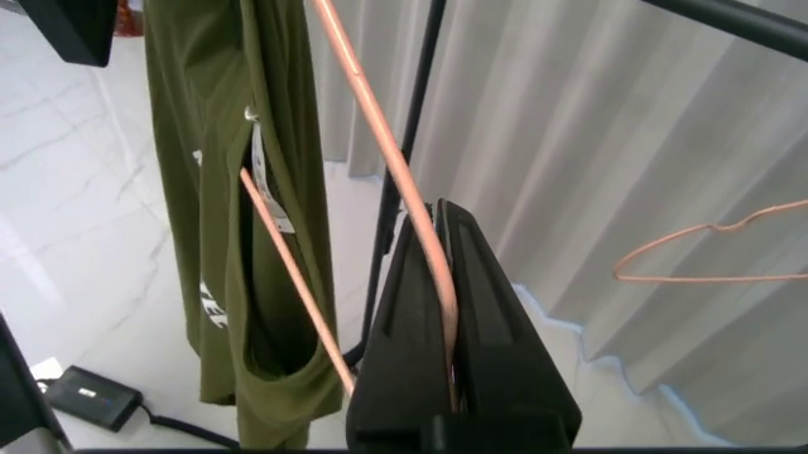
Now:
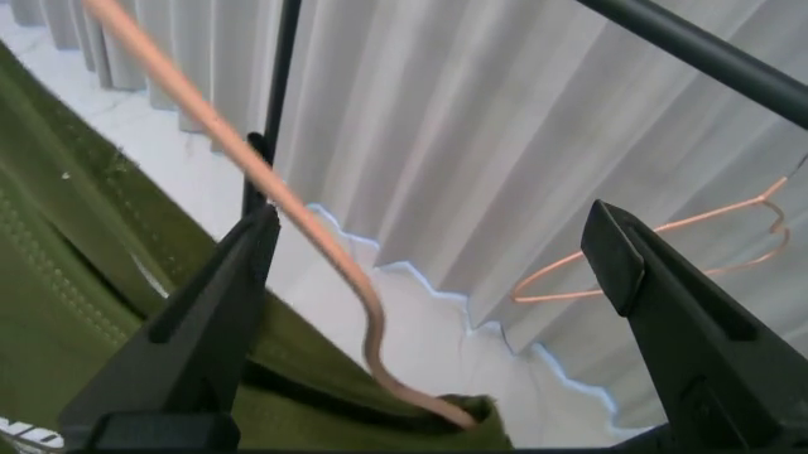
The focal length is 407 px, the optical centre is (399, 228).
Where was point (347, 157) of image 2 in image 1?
[465, 181]
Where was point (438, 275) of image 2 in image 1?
[551, 299]
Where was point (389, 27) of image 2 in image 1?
[509, 60]
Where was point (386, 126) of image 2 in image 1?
[504, 152]
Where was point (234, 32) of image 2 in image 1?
[373, 74]
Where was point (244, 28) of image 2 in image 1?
[381, 71]
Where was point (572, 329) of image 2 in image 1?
[707, 371]
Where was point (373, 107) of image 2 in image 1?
[491, 134]
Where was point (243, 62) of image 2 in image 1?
[378, 99]
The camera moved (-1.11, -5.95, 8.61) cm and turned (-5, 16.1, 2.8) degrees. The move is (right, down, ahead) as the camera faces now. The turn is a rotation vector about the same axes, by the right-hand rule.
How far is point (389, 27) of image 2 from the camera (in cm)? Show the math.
Match in image 1: (509, 60)
Lens distortion: small
With the camera's turn undone = (509, 60) rotated by (5, -16.1, -2.8) degrees = (385, 21)
Shift in y = 21 - 27 = -6 px, too small to triangulate
Estimated depth: about 108.2 cm
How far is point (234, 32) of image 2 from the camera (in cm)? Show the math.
Match in image 1: (373, 74)
Lens distortion: small
With the camera's turn undone = (373, 74) rotated by (5, -16.1, -2.8) degrees = (240, 25)
Shift in y = 25 - 32 = -7 px, too small to triangulate
Estimated depth: about 125.1 cm
